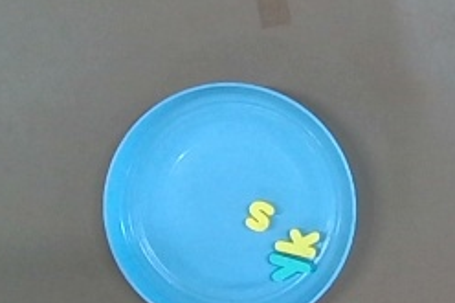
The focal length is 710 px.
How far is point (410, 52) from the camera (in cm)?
56.7
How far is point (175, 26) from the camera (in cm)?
56.5
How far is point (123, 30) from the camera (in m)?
0.57
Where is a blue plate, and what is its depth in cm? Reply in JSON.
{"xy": [222, 147], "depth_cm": 57.0}
